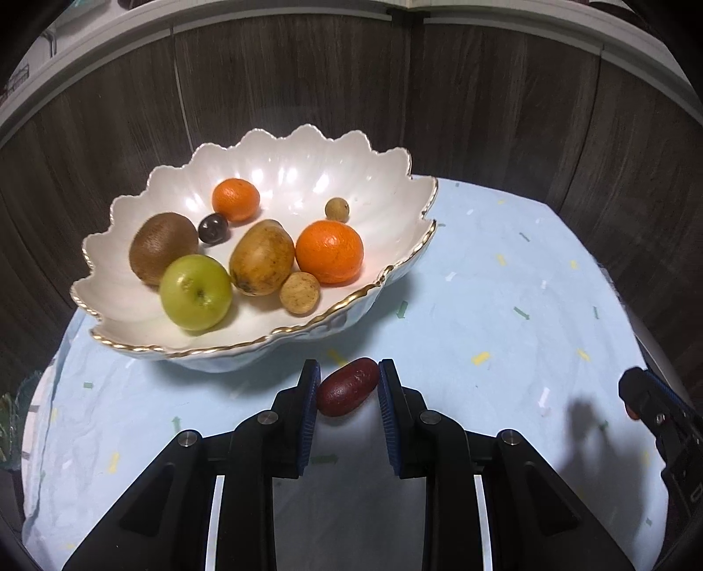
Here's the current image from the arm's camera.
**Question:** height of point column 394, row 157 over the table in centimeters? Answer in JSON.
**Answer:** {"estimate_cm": 6.1}

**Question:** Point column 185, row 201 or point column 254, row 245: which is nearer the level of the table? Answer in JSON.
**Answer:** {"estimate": "point column 185, row 201"}

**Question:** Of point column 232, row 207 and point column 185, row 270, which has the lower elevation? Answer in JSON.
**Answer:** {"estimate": "point column 232, row 207"}

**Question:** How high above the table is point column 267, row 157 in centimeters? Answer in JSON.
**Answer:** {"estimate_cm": 4.6}

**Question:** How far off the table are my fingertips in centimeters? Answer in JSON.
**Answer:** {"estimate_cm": 2.4}

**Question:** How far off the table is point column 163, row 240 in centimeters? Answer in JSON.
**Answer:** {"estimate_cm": 5.3}

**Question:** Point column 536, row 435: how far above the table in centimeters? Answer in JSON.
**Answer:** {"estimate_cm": 0.0}

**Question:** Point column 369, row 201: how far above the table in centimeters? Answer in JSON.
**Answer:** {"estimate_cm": 2.2}

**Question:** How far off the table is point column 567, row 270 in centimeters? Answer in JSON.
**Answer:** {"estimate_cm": 0.0}

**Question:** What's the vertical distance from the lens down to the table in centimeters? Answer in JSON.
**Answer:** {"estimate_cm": 14.6}

